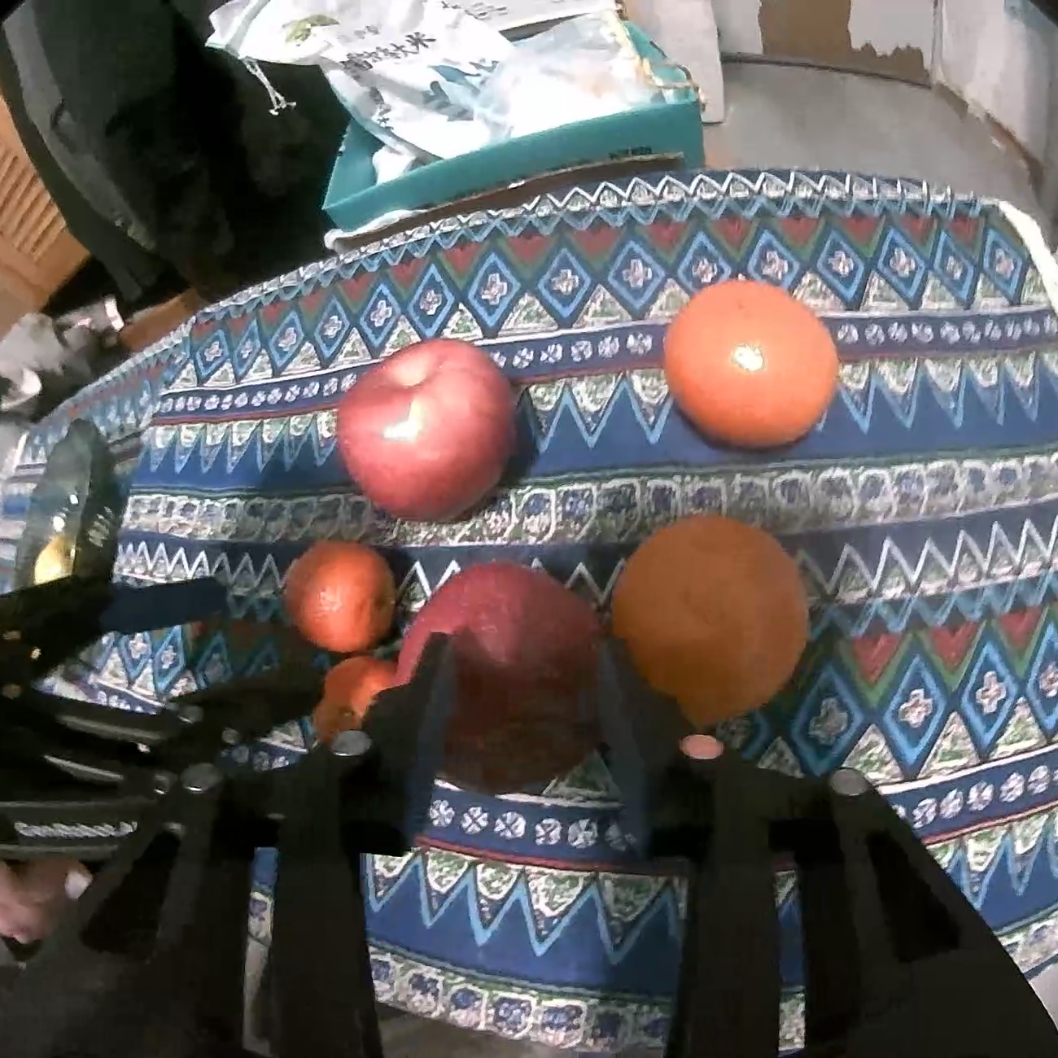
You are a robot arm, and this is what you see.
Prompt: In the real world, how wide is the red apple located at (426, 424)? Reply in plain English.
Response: It's about 6.8 cm across.

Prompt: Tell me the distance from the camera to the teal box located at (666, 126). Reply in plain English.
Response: 30.7 cm or so.

